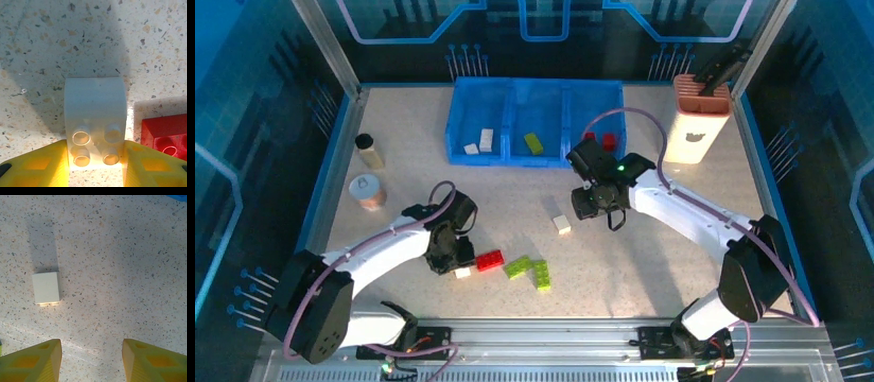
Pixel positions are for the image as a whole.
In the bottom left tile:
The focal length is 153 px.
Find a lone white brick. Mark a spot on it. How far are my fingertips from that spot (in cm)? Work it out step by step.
Where the fingertips would meet: pixel (91, 346), depth ≈ 9.3 cm
Lone white brick: pixel (46, 288), depth ≈ 19.1 cm
Forward = object depth − fingertip depth = 19.1 − 9.3 = 9.8 cm
Right of the fingertips ≈ -5.6 cm
Down from the fingertips ≈ -3.6 cm
Straight-line distance = √(forward² + right² + down²) = √(9.8² + (-5.6)² + (-3.6)²) = 11.8 cm
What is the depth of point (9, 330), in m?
0.212
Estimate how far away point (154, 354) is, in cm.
7.0
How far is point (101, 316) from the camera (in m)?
0.211
